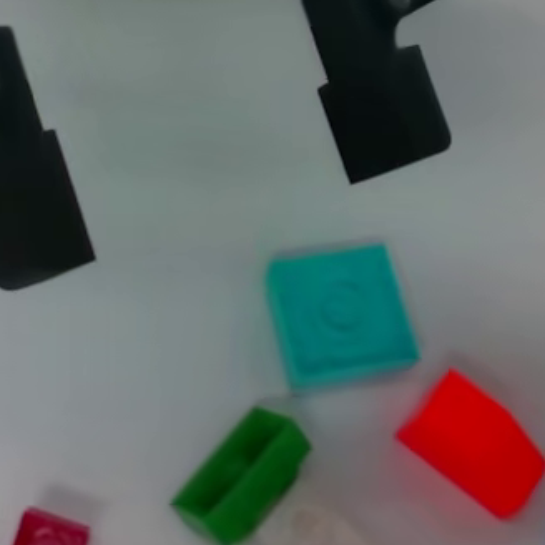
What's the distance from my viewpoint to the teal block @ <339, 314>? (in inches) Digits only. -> 9.9
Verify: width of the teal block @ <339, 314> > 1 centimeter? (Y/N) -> Y
